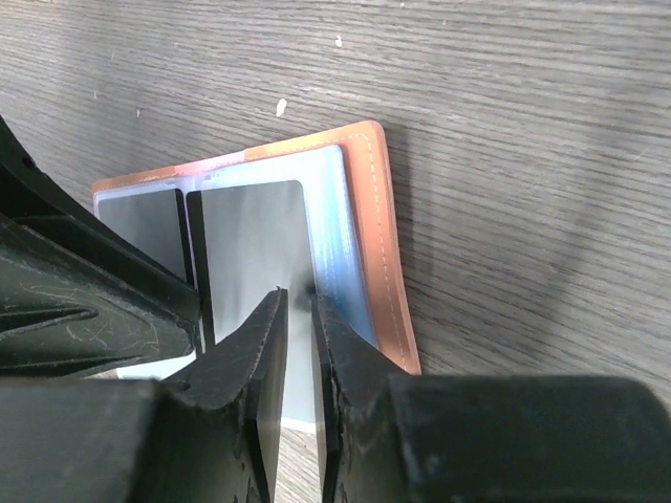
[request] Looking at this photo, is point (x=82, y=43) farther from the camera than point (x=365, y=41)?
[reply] yes
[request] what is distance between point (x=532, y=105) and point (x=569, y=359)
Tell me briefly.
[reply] About 0.067 m.
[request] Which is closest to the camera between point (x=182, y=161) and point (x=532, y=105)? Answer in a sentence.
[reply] The closer one is point (x=532, y=105).
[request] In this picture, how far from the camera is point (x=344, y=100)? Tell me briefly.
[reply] Depth: 0.146 m.
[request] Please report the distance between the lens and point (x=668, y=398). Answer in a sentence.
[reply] I'd say 0.113 m.
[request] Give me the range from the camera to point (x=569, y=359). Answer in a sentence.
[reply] I'd estimate 0.122 m.
